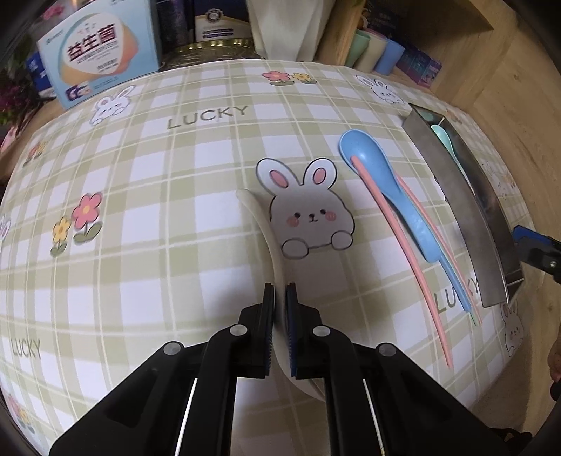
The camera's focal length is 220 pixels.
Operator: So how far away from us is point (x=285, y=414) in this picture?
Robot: Maybe 10.6 cm.
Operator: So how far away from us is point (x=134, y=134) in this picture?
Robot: Maybe 18.5 cm.
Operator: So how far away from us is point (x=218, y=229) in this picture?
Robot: Maybe 15.4 cm.
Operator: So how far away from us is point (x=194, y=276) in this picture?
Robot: Maybe 13.7 cm.
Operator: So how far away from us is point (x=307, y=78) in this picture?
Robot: Maybe 27.0 cm.
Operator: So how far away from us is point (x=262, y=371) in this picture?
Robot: Maybe 6.6 cm.
